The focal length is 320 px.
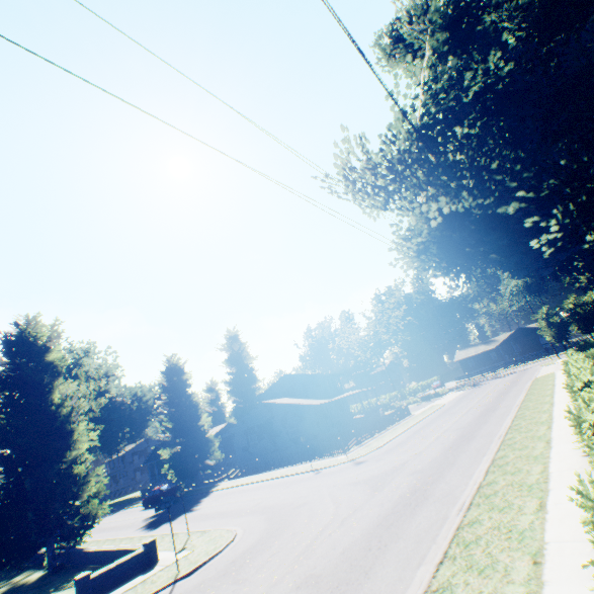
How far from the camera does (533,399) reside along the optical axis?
21305mm

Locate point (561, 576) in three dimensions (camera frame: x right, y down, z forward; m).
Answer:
(4.39, 4.65, 5.23)

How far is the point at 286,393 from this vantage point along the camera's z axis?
47.3 m

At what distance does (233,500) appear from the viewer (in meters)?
21.7

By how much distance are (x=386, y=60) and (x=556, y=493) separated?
19885 millimetres

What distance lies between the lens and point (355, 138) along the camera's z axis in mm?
12955

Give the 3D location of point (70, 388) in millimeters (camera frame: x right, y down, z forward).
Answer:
(-15420, 6253, 21956)

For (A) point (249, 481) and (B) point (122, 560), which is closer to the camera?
(B) point (122, 560)

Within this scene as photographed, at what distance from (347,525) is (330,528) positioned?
657 mm

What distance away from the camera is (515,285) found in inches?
835

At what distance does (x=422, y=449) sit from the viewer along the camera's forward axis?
17.9m

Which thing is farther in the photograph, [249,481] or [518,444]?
[249,481]

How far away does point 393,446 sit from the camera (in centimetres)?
2169

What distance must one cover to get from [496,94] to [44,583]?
1140 inches

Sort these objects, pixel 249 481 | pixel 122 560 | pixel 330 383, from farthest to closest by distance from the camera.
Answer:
pixel 330 383 → pixel 249 481 → pixel 122 560

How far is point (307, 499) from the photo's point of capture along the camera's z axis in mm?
15606

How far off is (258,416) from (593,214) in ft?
114

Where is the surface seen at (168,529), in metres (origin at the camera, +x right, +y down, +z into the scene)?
(-7.84, 14.26, 19.42)

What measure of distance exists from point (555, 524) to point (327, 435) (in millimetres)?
33553

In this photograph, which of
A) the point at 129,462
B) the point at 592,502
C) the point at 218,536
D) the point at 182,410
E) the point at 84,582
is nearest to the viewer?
the point at 592,502

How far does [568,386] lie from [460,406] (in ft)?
49.2

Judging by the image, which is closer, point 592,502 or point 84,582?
point 592,502

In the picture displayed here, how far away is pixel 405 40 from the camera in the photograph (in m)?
15.7
